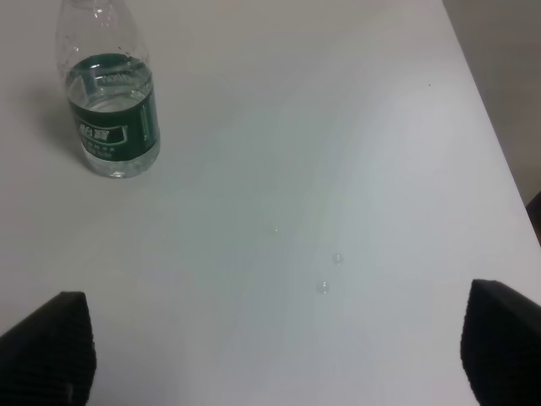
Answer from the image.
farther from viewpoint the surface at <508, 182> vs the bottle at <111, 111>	surface at <508, 182>
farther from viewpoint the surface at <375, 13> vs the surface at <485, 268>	surface at <375, 13>
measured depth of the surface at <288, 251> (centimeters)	38.6
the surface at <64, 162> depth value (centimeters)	41.6
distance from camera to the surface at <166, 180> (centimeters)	41.6
